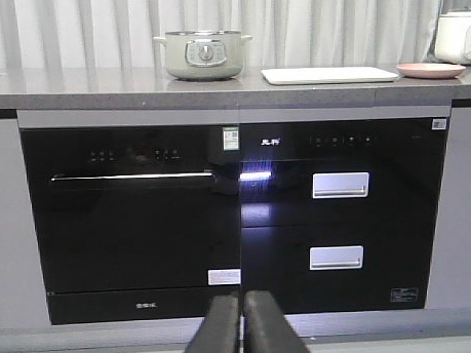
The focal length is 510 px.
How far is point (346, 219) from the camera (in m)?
1.502
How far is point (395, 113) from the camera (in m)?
1.393
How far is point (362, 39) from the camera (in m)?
1.925
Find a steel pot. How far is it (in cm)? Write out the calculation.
Position in the image: (204, 54)
Edges: (203, 31), (203, 79)
Size in pixels = 79 - 31 = 48 px
True size ≈ 13.4 cm
Depth = focal length · true size / size in pixels = 510 · 13.4 / 48 = 142.4 cm
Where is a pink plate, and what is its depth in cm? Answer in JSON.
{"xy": [428, 72], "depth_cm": 145.8}
